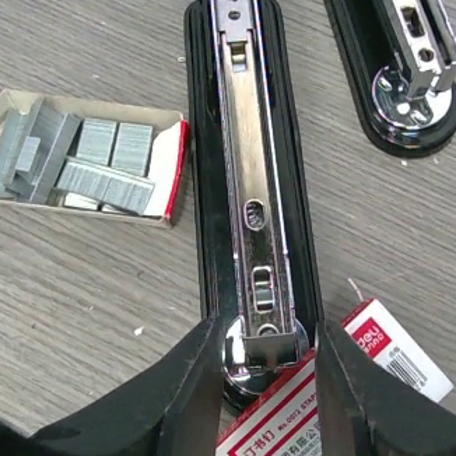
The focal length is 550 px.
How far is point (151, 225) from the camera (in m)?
0.196
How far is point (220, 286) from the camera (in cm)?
18.1
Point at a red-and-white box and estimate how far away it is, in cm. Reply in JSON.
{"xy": [270, 449], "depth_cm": 16.0}
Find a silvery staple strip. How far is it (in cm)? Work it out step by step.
Location: (118, 189)
Edges: (63, 171), (149, 199)
Size in pixels = √((149 − 63)² + (199 − 171)²) = 90 px
Real size ≈ 3.3 cm
Distance = focal length × real size / size in pixels = 550 × 3.3 / 90 = 20.2 cm
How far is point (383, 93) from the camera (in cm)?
19.6
